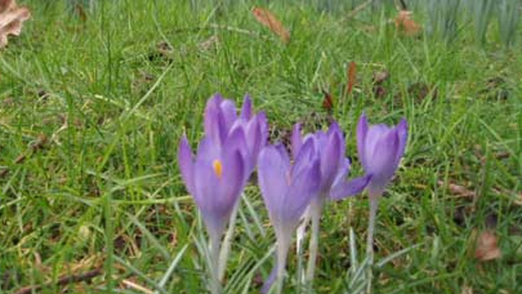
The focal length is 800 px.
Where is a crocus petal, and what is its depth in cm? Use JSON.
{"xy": [218, 190], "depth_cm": 38.5}
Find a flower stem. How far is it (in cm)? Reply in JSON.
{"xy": [371, 240], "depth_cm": 45.3}
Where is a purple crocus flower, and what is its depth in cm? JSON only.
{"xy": [285, 200], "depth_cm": 39.9}
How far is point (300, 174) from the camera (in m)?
0.39
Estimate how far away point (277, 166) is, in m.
0.40
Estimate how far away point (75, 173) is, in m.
0.63
